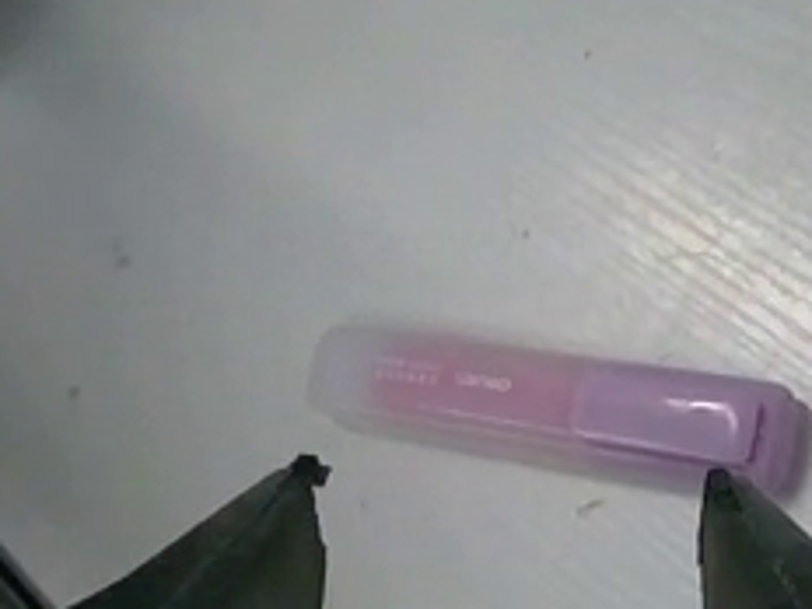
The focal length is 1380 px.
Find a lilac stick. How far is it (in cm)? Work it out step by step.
Position in the image: (558, 404)
Opposite edges: (552, 468), (570, 354)
Span in pixels = √((570 − 552)² + (468 − 354)²) = 115 px
Actual span ≈ 2.6 cm
Distance from the camera = focal length × actual span / span in pixels = 1380 × 2.6 / 115 = 31.2 cm
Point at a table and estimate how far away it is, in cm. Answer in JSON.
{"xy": [460, 26], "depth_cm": 34.7}
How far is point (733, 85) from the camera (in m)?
0.309
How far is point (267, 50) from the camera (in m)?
0.376
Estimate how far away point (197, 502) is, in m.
0.347
